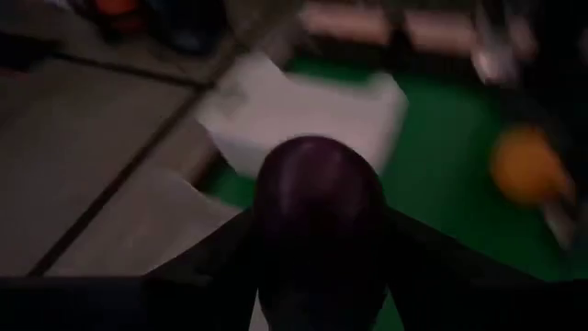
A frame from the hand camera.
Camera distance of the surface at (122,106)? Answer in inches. approximately 73.8 inches
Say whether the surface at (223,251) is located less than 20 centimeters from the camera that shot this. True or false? true
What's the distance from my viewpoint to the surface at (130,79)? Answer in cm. approximately 205.1 centimeters
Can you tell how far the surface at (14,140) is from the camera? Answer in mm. approximately 1782 millimeters
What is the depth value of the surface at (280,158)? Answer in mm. approximately 87 millimeters
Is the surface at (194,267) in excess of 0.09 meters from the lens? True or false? false
